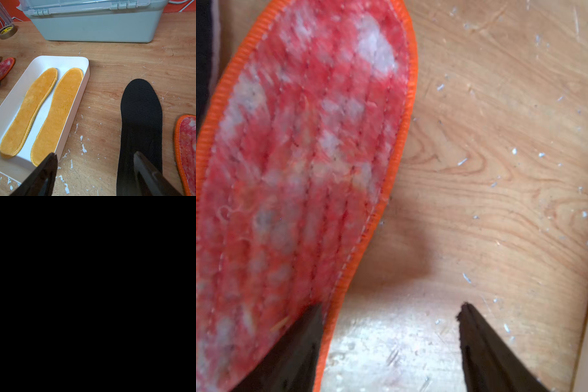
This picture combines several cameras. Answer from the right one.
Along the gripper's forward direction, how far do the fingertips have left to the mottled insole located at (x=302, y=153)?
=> About 1.0 in, forward only.
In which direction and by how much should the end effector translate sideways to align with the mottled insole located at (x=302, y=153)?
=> About 1.4 in to the left, I think.
